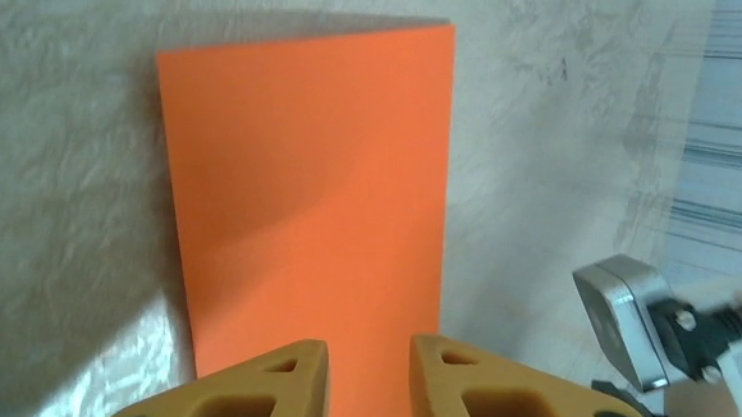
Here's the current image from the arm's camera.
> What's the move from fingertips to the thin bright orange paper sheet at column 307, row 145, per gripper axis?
About 13 millimetres to the left, 28 millimetres up and 36 millimetres forward.
